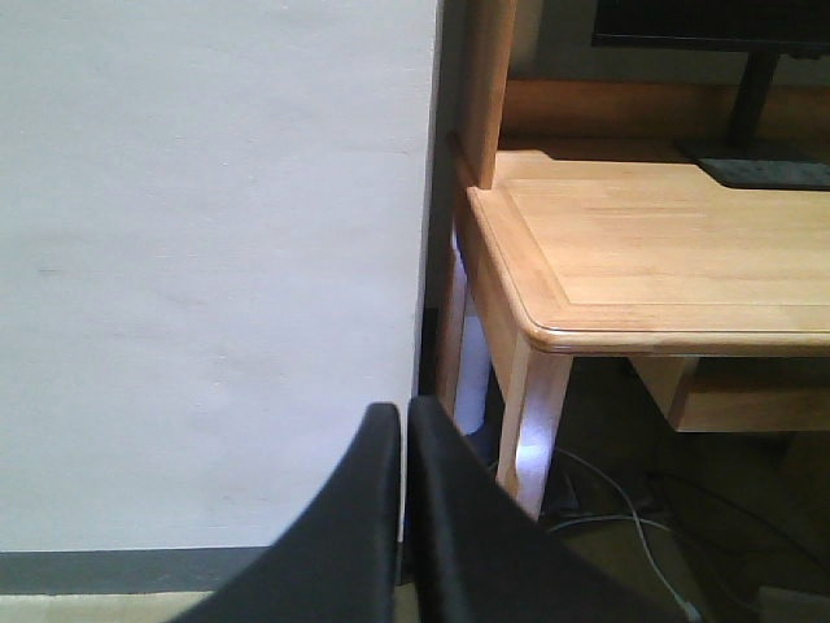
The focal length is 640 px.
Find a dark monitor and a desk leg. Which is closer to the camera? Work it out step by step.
Dark monitor: at (768, 29), depth ≈ 75.3 cm
Desk leg: at (540, 375), depth ≈ 55.1 cm
Depths: 55.1 < 75.3
Answer: desk leg
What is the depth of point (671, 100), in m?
0.937
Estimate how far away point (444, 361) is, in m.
1.113
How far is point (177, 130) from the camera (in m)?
0.691
